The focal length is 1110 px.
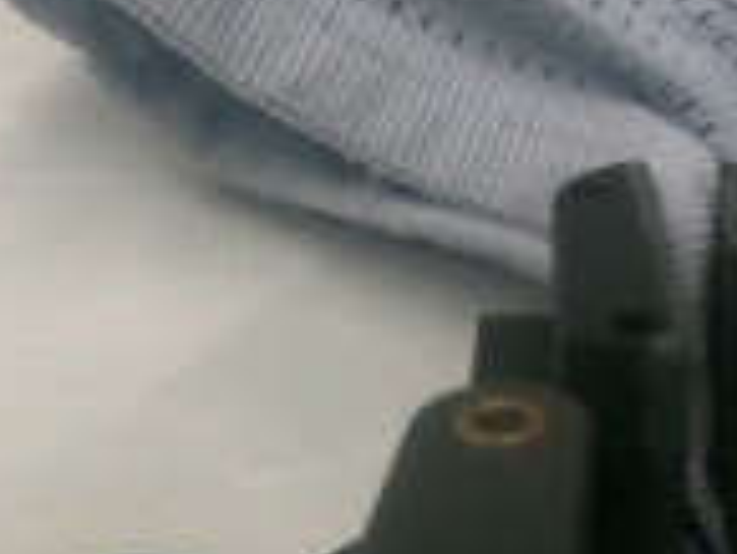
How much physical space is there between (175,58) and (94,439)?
3.6cm

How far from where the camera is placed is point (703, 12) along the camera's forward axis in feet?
0.347

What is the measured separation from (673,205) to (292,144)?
0.120ft

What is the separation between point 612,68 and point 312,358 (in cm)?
4.1

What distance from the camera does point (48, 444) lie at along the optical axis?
11.1cm

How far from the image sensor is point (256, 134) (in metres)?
0.110

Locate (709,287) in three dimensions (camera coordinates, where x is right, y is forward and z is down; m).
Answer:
(0.032, 0.100, 0.001)

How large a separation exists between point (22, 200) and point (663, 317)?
6.9cm

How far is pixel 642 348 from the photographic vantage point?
0.263ft

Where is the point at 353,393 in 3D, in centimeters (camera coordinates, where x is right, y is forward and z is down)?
(-0.1, 11.3, 1.2)

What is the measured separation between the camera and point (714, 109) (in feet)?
0.345

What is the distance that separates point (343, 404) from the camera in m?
0.112

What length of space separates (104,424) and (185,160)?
0.093 ft

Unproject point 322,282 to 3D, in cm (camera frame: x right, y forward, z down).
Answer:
(-0.4, 11.8, 0.1)

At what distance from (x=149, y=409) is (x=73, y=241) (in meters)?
0.020

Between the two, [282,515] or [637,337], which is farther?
[282,515]

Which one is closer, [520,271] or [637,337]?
[637,337]

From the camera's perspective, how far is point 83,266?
11.8cm

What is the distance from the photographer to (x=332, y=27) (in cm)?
10.4

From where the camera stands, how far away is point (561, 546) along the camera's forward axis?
2.56 inches
